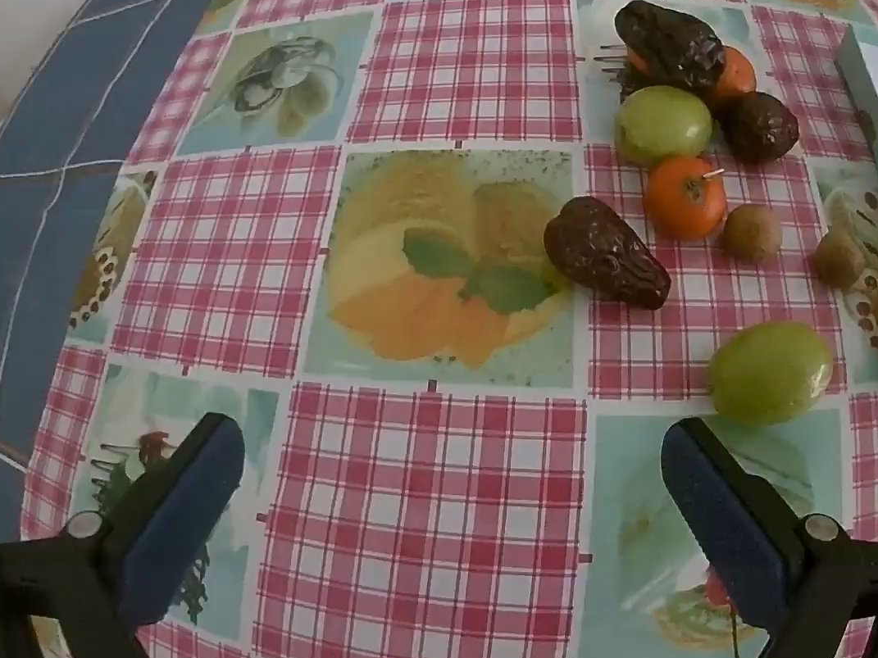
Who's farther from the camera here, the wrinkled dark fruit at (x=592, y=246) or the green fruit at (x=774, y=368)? The wrinkled dark fruit.
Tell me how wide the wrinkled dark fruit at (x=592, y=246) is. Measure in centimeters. 2.8 centimetres.
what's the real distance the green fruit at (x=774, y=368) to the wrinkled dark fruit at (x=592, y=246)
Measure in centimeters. 8.2 centimetres.
